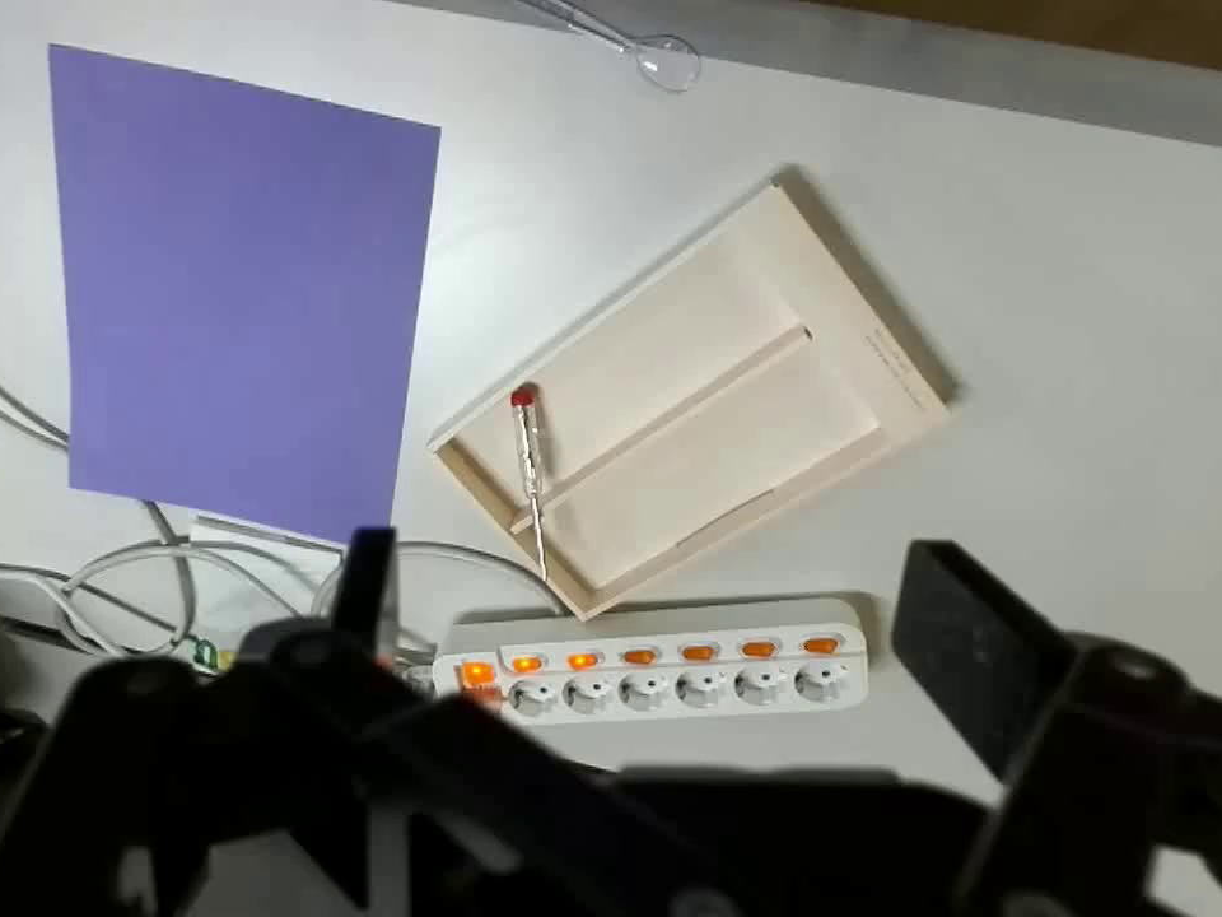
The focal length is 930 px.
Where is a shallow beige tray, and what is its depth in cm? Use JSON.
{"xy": [842, 320], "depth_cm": 55.7}
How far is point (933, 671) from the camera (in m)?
0.148
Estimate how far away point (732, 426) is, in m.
0.627
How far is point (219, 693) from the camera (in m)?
0.115
